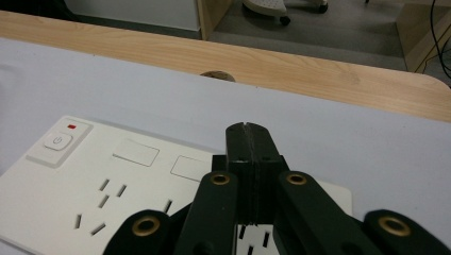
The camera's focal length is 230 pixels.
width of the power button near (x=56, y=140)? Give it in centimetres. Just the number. 1.3
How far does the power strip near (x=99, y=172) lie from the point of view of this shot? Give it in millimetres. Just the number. 148
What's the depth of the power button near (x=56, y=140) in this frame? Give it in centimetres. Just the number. 16.3
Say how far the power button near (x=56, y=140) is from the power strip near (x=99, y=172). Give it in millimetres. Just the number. 46
